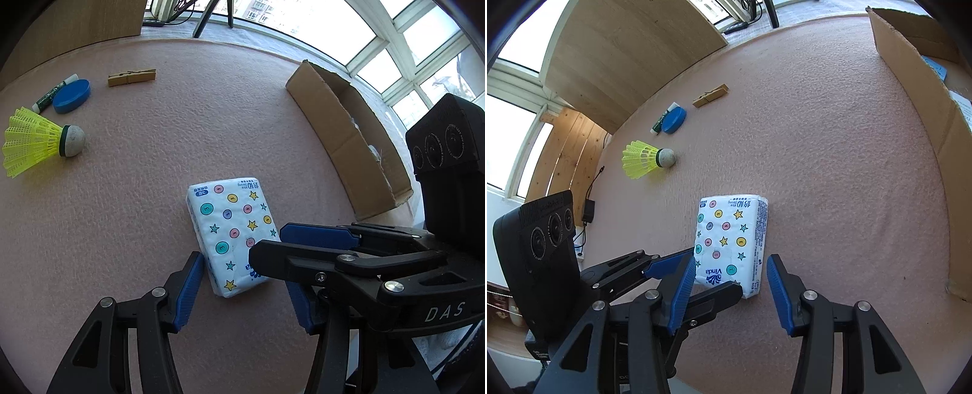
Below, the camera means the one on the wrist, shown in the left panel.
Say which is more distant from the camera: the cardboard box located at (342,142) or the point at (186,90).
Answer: The cardboard box located at (342,142) is further away.
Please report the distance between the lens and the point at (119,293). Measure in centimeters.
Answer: Maybe 10 cm.
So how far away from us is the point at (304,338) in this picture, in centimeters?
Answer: Estimated at 13 cm.
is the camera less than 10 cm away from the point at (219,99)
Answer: No.
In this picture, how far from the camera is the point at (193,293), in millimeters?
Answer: Close to 88 mm.
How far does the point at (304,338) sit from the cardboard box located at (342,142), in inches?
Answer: It's about 9 in.
